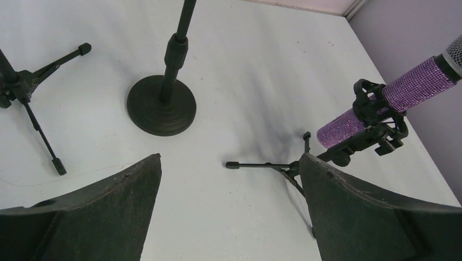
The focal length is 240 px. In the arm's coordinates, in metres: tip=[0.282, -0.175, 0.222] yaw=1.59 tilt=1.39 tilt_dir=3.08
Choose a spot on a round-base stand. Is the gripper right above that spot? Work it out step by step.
Round-base stand: pixel (164, 119)
Where the gripper would land: (175, 214)
Offset right in the image ≈ -0.034 m
Offset up in the image ≈ 0.137 m
Image right, in the arm's axes = (cos(yaw), sin(yaw)) = (cos(1.59), sin(1.59)) = (-0.019, 1.000)
Image up, in the arm's axes = (-sin(yaw), cos(yaw)) = (-1.000, -0.019)
Move = offset right · image right + offset up · image up = -0.034 · (-0.019, 1.000) + 0.137 · (-1.000, -0.019) = (-0.136, -0.037) m
New position = tip + move = (0.282, -0.175) + (-0.136, -0.037) = (0.146, -0.212) m
Length of the move = √((-0.136)² + (-0.037)²) = 0.141 m
Lined up (within 0.02 m)? 0.141 ≥ 0.02, so no
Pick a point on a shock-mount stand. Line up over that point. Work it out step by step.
Shock-mount stand: pixel (19, 82)
Where the gripper would land: (175, 214)
Offset right in the image ≈ -0.209 m
Offset up in the image ≈ 0.133 m
Image right, in the arm's axes = (cos(yaw), sin(yaw)) = (cos(1.59), sin(1.59)) = (-0.019, 1.000)
Image up, in the arm's axes = (-sin(yaw), cos(yaw)) = (-1.000, -0.019)
Move = offset right · image right + offset up · image up = -0.209 · (-0.019, 1.000) + 0.133 · (-1.000, -0.019) = (-0.129, -0.212) m
New position = tip + move = (0.282, -0.175) + (-0.129, -0.212) = (0.153, -0.387) m
Length of the move = √((-0.129)² + (-0.212)²) = 0.248 m
Lined up before the move (within 0.02 m)? 0.248 ≥ 0.02, so no
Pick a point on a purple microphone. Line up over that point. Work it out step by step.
Purple microphone: pixel (435, 75)
Where the gripper would land: (175, 214)
Offset right in the image ≈ 0.233 m
Offset up in the image ≈ 0.122 m
Image right, in the arm's axes = (cos(yaw), sin(yaw)) = (cos(1.59), sin(1.59)) = (-0.019, 1.000)
Image up, in the arm's axes = (-sin(yaw), cos(yaw)) = (-1.000, -0.019)
Move = offset right · image right + offset up · image up = 0.233 · (-0.019, 1.000) + 0.122 · (-1.000, -0.019) = (-0.126, 0.231) m
New position = tip + move = (0.282, -0.175) + (-0.126, 0.231) = (0.156, 0.056) m
Length of the move = √((-0.126)² + 0.231²) = 0.263 m
Lined up before the move (within 0.02 m)? 0.263 ≥ 0.02, so no
